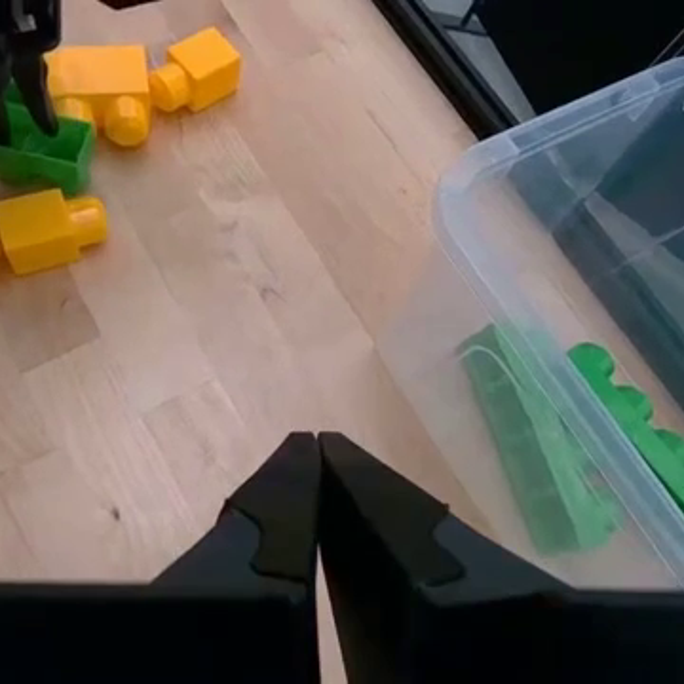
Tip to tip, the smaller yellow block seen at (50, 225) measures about 6 centimeters.
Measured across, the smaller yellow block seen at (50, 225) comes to 4 centimeters.
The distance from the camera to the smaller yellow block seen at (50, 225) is 33 centimeters.
